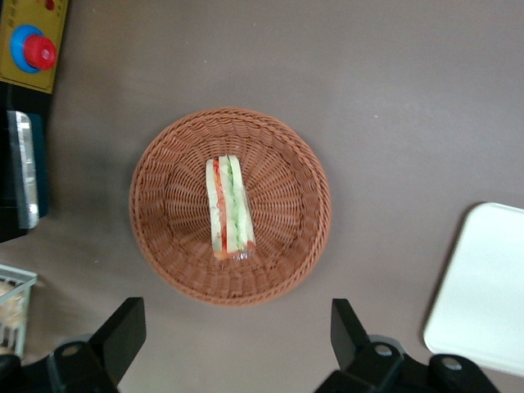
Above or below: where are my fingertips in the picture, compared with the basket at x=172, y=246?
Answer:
Below.
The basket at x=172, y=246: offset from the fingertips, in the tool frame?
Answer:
133 millimetres to the left; 76 millimetres down; 336 millimetres forward.
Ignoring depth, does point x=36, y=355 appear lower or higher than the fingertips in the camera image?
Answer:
Lower.
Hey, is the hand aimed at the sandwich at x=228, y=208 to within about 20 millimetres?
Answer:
No.
